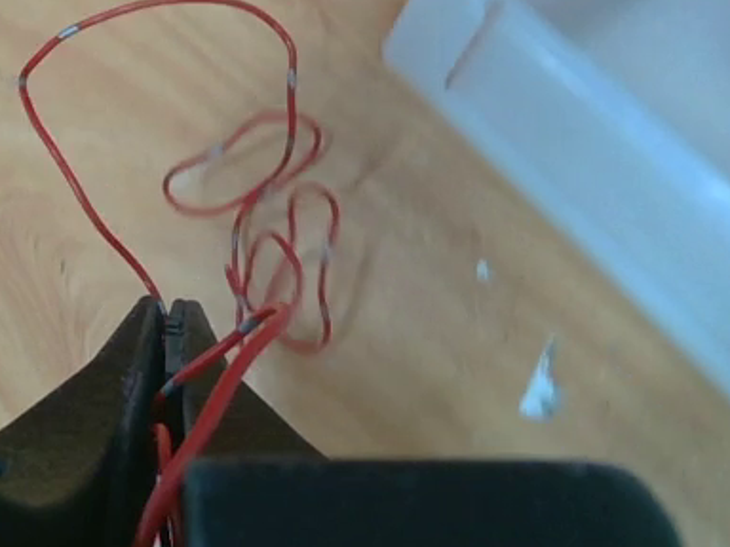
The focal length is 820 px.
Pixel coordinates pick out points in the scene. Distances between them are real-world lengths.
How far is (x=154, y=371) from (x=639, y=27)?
0.450ft

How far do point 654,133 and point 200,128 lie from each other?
0.11 meters

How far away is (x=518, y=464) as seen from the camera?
0.04m

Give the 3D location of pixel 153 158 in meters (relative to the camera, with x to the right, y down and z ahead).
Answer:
(-0.055, -0.029, 0.203)

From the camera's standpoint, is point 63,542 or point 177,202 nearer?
point 63,542

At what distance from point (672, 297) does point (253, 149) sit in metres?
0.10

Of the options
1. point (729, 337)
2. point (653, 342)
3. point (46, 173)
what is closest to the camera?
point (729, 337)

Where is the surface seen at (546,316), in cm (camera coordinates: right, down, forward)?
(3.8, 0.9, 18.8)

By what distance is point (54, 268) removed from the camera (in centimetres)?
20.4

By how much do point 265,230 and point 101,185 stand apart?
4.6cm

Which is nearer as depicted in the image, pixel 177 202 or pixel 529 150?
pixel 529 150

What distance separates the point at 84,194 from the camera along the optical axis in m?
0.20

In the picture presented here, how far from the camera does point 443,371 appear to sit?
18.9cm

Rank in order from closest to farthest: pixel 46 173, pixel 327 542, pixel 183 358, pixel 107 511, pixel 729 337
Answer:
pixel 327 542 < pixel 107 511 < pixel 183 358 < pixel 729 337 < pixel 46 173

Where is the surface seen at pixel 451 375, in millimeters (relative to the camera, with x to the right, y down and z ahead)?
(18, 22, 189)

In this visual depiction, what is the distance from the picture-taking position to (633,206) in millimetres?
149

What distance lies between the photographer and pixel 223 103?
20.2cm

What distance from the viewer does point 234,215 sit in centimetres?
19.9

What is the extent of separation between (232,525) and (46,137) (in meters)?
0.20

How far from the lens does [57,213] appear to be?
20.5 cm

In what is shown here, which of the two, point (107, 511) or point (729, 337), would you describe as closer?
point (107, 511)

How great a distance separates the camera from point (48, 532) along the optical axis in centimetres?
4.3
